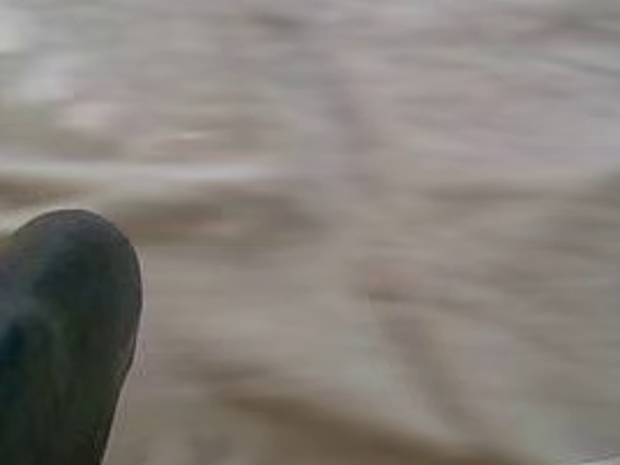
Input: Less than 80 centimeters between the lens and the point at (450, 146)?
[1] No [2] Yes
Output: [2]
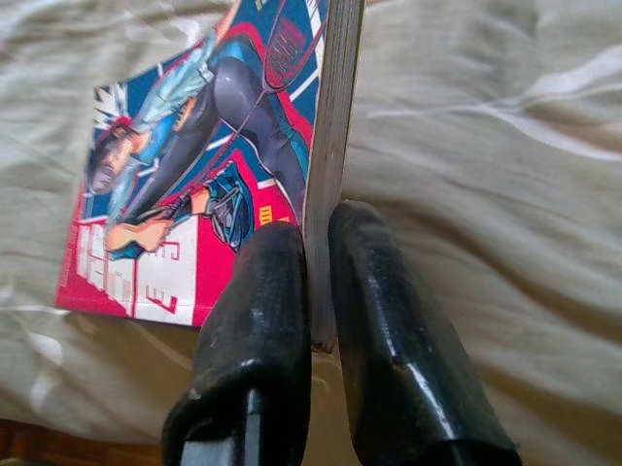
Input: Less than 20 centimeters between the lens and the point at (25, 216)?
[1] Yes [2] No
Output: [2]
